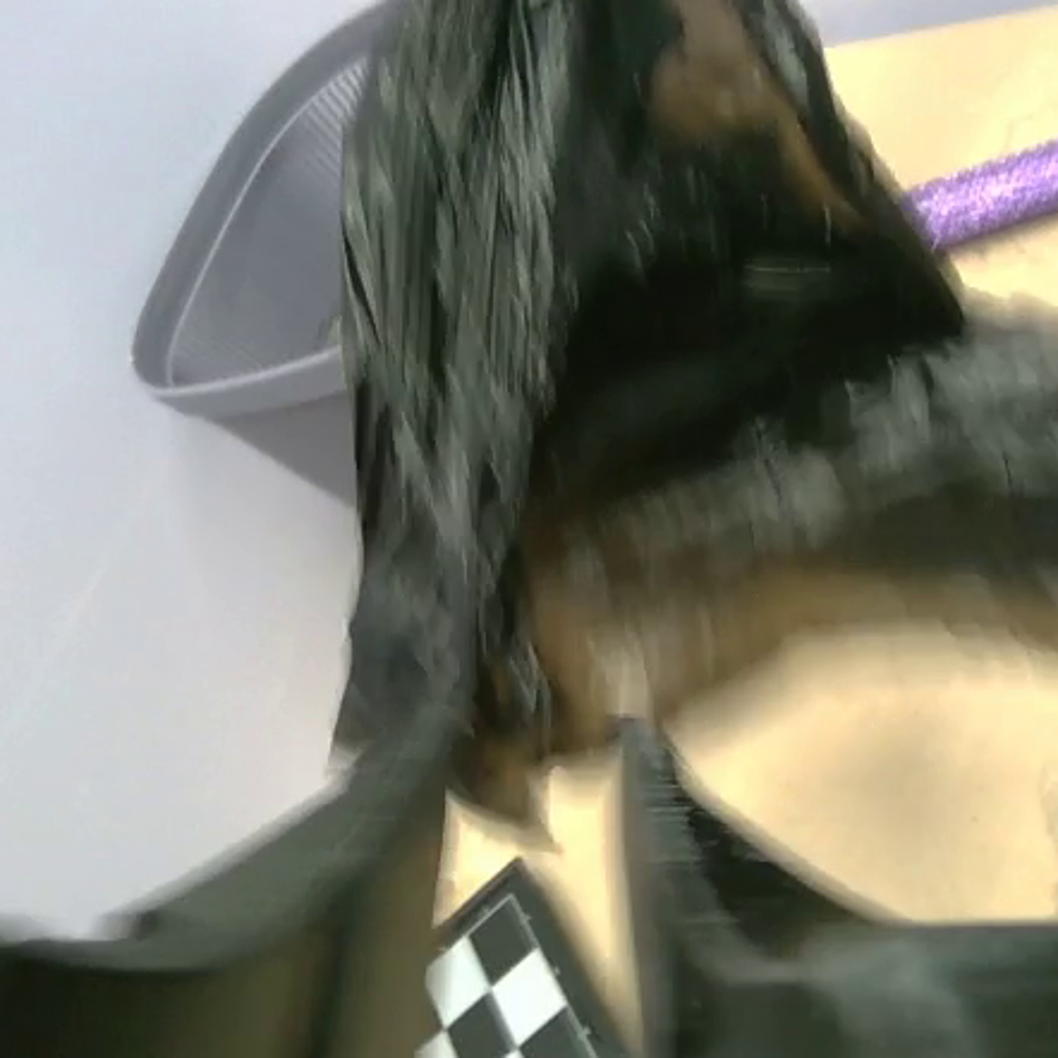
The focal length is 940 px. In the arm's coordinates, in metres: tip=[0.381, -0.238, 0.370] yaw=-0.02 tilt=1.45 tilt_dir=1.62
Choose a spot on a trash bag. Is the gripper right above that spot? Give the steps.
Trash bag: pixel (671, 365)
Where the gripper would land: (1002, 1023)
Gap right in the image ≈ 0.034 m (measured parallel to the ground, though from here the point appears left of the landing spot)
Gap up in the image ≈ 0.056 m
Image right, in the arm's axes = (cos(yaw), sin(yaw)) = (cos(-0.02), sin(-0.02)) = (1.000, -0.020)
Image up, in the arm's axes = (-sin(yaw), cos(yaw)) = (0.020, 1.000)
Move = gap right * image right + gap up * image up = 0.034 * (1.000, -0.020) + 0.056 * (0.020, 1.000) = (0.035, 0.055) m
Target = tip + move = (0.381, -0.238) + (0.035, 0.055) = (0.416, -0.183) m
Length of the move = sqrt(0.035^2 + 0.055^2) = 0.065 m
Lined up (within 0.02 m)? 0.065 >= 0.02, so no
